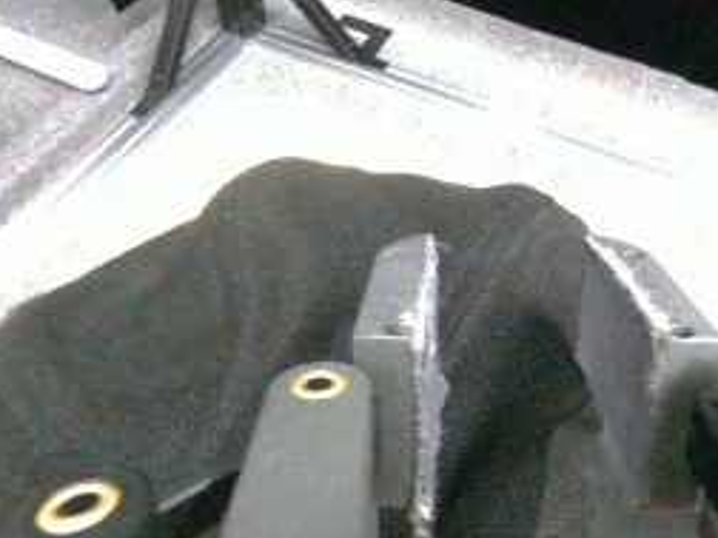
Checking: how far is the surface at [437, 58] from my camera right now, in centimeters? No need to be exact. 142 centimeters
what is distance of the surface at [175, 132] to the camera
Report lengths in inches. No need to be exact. 55 inches
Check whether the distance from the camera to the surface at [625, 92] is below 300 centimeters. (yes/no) yes
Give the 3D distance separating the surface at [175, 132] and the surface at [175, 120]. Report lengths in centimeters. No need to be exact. 4 centimeters
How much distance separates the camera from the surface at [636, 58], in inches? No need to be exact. 51 inches
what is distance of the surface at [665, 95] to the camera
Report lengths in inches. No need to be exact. 53 inches
